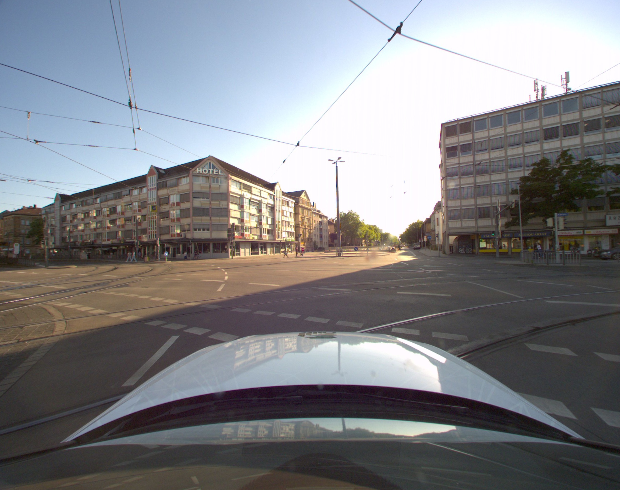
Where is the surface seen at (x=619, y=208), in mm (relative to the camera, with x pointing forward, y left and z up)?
(26688, -35127, 3981)

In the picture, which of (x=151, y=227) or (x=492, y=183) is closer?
(x=492, y=183)

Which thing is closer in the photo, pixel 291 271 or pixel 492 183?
pixel 291 271

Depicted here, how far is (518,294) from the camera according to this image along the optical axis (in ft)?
22.4

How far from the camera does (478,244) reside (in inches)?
1287

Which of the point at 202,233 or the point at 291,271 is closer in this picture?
the point at 291,271

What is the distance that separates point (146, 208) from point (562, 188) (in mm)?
66827

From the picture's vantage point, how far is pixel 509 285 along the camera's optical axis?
808 cm

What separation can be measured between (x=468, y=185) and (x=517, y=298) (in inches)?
1299

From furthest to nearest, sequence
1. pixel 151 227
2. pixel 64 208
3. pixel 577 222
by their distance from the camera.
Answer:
pixel 64 208 → pixel 151 227 → pixel 577 222

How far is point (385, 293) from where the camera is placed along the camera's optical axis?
721 cm

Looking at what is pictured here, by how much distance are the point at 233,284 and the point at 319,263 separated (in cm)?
1280

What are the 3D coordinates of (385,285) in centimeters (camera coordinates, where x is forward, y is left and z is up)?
(885, -270, -156)

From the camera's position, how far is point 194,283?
10.2 m

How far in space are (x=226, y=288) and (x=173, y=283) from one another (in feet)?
11.4

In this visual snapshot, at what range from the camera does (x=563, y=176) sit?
2882 cm

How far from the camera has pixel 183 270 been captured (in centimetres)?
1780

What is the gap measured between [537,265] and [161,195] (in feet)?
188

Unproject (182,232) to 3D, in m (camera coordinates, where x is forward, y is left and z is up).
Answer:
(45.30, 25.73, 2.23)

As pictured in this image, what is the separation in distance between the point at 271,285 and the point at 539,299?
831cm

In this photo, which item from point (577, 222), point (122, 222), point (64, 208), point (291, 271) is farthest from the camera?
point (64, 208)

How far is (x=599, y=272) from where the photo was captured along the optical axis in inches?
444

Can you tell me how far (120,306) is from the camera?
646cm
